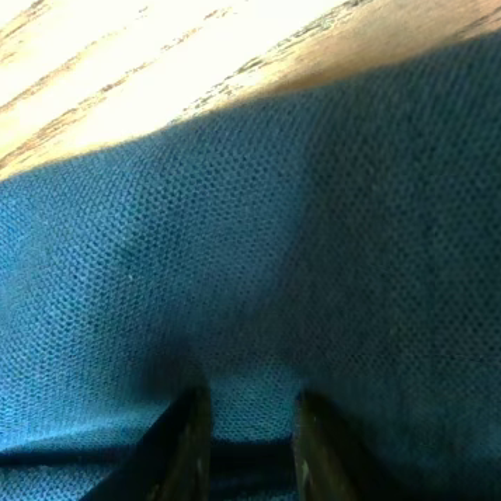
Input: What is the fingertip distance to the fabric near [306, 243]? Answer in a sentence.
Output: Right now, the fabric near [306, 243] is 1.6 inches from the gripper tips.
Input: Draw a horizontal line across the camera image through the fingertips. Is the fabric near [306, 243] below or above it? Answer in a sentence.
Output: In the camera image, the fabric near [306, 243] is above the fingertips.
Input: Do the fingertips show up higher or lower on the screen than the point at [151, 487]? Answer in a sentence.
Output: In the picture, the fingertips appear higher than the point at [151, 487].
